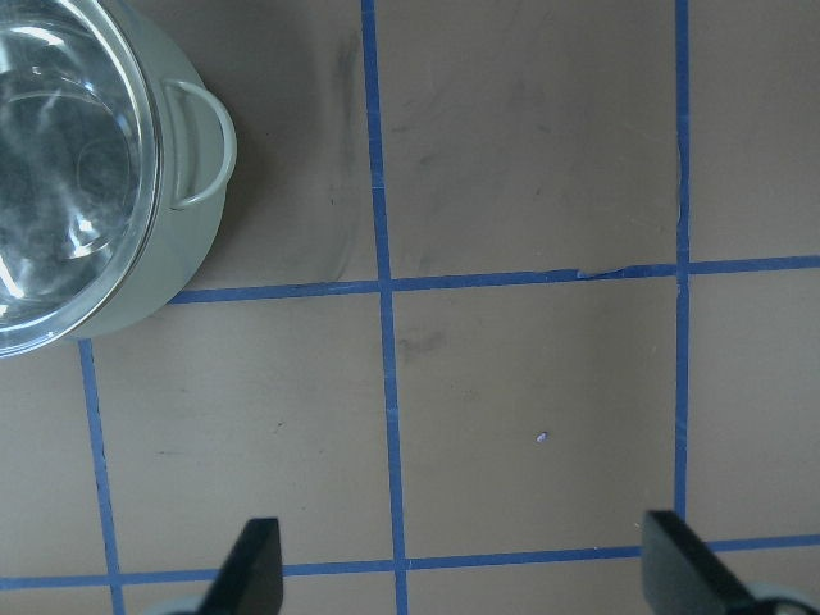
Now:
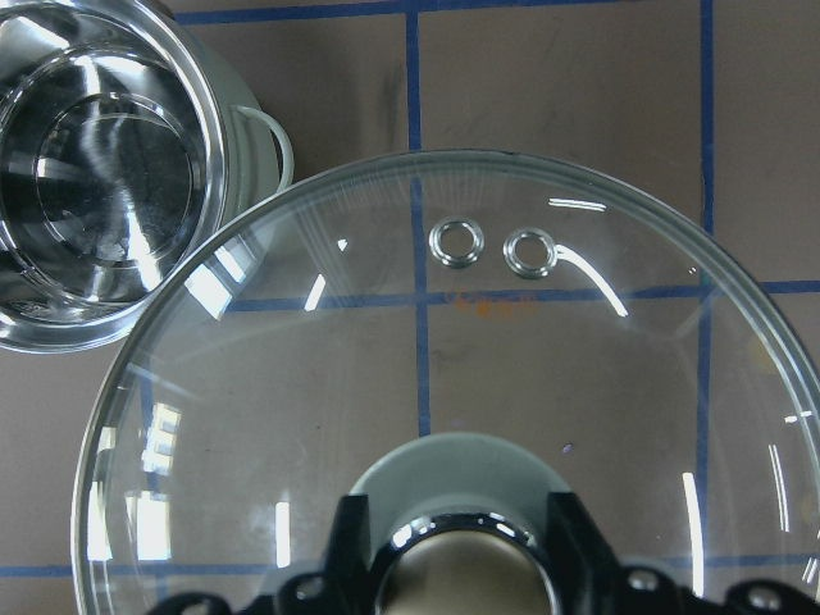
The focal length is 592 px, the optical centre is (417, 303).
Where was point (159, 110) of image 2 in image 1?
[88, 86]
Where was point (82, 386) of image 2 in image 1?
[23, 388]
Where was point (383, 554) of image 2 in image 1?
moved
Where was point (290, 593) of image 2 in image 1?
on the gripper
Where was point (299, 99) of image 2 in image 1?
[246, 71]
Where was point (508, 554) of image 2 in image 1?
moved
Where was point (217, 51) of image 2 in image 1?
[153, 19]
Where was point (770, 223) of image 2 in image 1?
[748, 198]
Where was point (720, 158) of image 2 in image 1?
[697, 130]
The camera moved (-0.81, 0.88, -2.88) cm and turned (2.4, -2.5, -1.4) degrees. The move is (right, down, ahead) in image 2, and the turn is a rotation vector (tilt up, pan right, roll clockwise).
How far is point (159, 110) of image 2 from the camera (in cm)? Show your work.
In image 1: (88, 86)
Lens distortion: small
With the camera's turn undone = (88, 86) rotated by (-2.4, 2.5, 1.4) degrees = (130, 111)
Disparity in x = 130 - 159 = -29 px
Pixels from centre = 130 - 417 = -287 px
Depth = (focal length * move right - pixels from centre * move ahead) / disparity = (592 * (-0.81) - (-287) * (-2.88)) / (-29) = (-479.52 - 826.56) / (-29) = -1306.08 / (-29) = 45.0 cm
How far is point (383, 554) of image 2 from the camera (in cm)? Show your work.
In image 1: it moved, so can't triangulate
Estimated depth: about 14.2 cm
